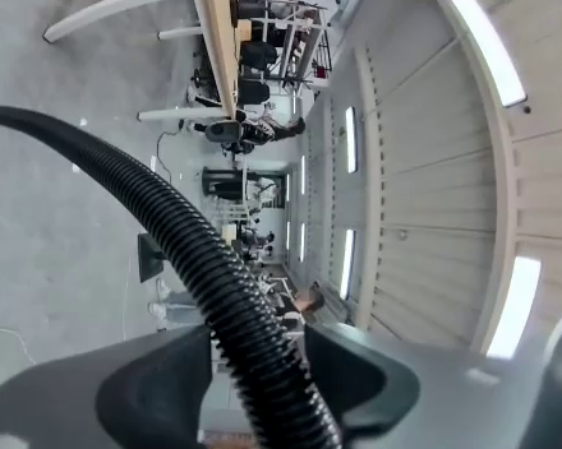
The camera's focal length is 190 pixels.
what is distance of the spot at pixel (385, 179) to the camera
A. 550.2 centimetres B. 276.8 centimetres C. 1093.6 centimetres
B.
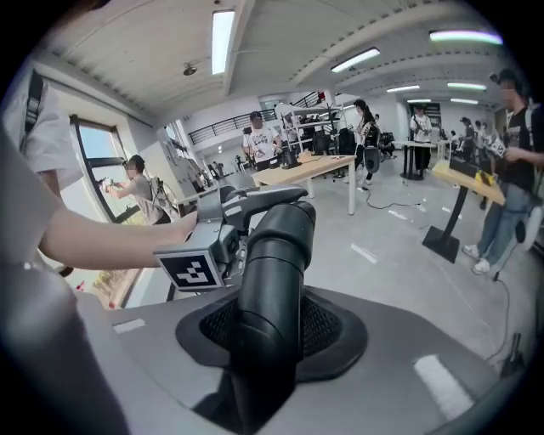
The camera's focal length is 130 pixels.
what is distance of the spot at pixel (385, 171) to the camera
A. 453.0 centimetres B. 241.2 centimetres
B.
